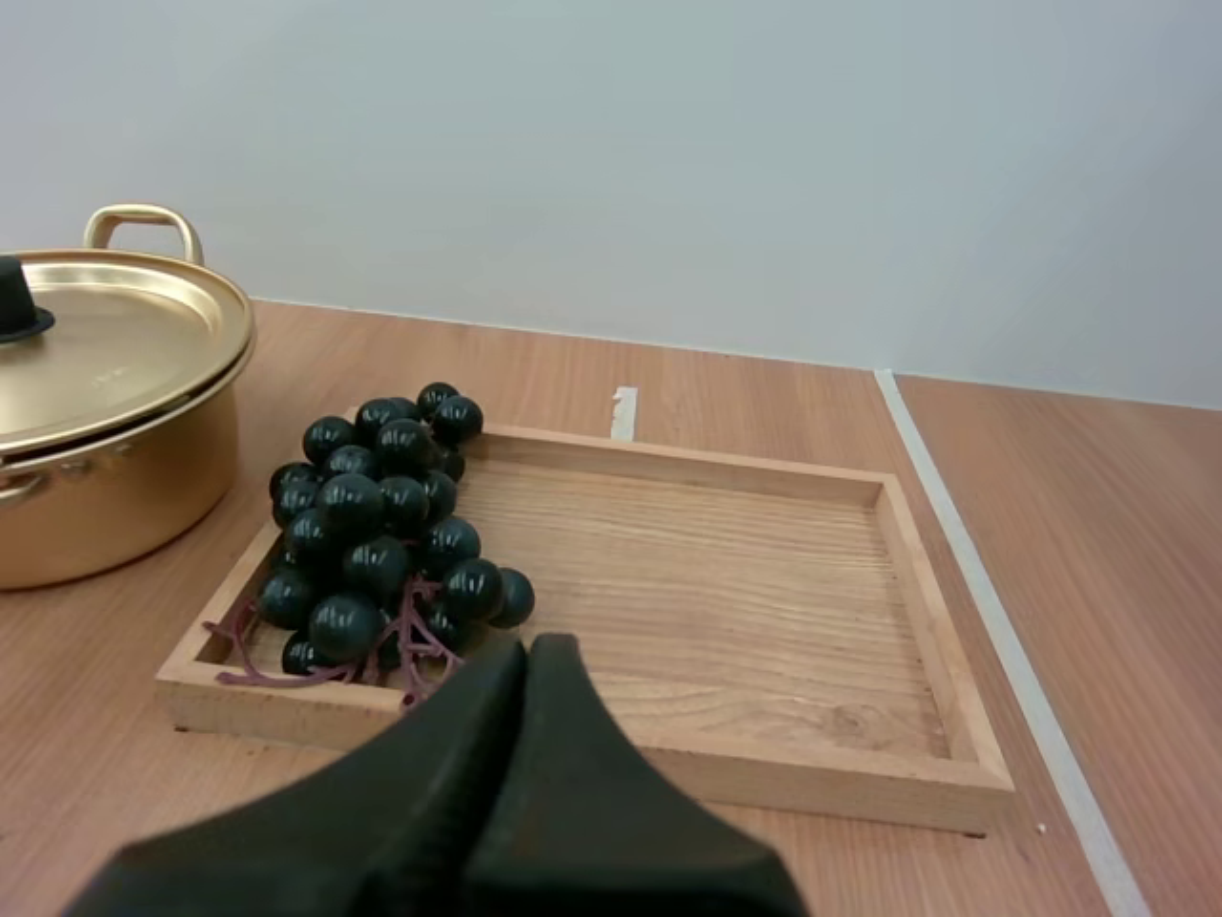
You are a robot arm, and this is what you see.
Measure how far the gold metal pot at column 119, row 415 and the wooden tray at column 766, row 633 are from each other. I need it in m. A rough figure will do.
0.24 m
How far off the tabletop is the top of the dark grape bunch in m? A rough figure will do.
0.07 m
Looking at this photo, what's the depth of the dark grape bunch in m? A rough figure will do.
0.23 m
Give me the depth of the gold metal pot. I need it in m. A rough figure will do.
0.25 m
